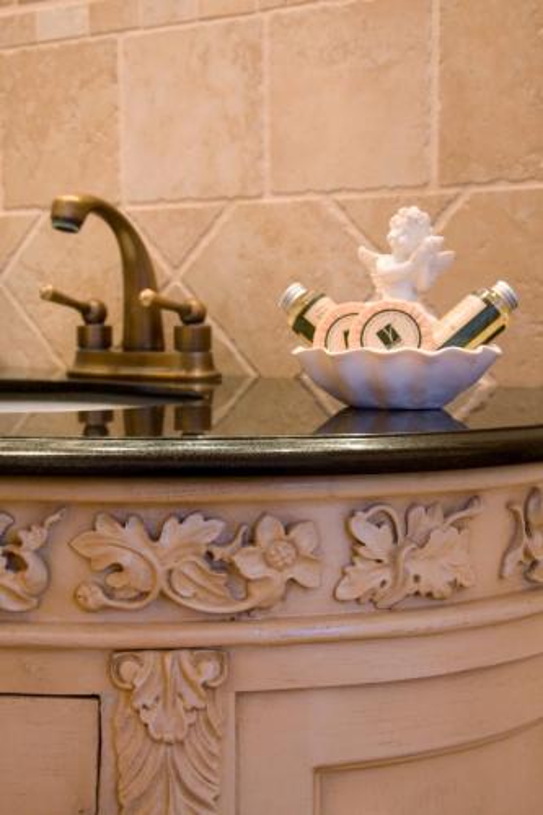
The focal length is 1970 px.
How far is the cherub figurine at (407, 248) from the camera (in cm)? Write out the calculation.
Edges: (375, 298), (440, 235)
True span ≈ 7.3 cm
Span in pixels = √((440 − 375)² + (298 − 235)²) = 91 px
Depth = focal length × true span / span in pixels = 1970 × 7.3 / 91 = 158.0 cm
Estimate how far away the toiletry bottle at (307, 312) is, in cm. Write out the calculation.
Edges: (323, 293), (299, 337)
True span ≈ 4.1 cm
Span in pixels = √((323 − 299)² + (337 − 293)²) = 50 px
Depth = focal length × true span / span in pixels = 1970 × 4.1 / 50 = 161.5 cm
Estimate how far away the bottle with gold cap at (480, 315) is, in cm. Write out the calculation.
Edges: (433, 342), (517, 299)
True span ≈ 7.2 cm
Span in pixels = √((517 − 433)² + (342 − 299)²) = 94 px
Depth = focal length × true span / span in pixels = 1970 × 7.2 / 94 = 150.9 cm
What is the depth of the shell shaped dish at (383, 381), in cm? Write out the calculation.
Edges: (294, 357), (500, 356)
True span ≈ 15.5 cm
Span in pixels = √((500 − 294)² + (357 − 356)²) = 206 px
Depth = focal length × true span / span in pixels = 1970 × 15.5 / 206 = 148.2 cm
